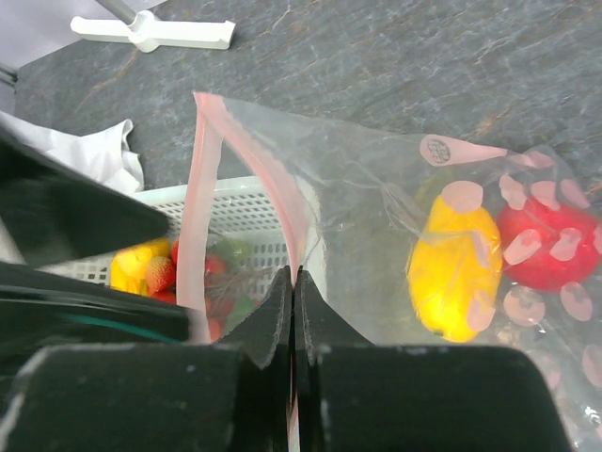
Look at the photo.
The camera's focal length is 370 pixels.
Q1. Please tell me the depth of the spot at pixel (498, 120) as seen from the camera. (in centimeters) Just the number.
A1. 36.7

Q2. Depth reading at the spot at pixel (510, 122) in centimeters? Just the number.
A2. 36.2

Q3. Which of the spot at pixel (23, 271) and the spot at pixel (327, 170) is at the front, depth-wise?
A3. spot at pixel (23, 271)

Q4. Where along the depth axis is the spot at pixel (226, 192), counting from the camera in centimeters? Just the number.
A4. 35.9

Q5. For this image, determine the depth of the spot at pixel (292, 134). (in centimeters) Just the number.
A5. 44.0

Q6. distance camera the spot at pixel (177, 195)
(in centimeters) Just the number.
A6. 38.1

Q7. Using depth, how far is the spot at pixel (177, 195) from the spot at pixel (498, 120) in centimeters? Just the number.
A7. 33.6

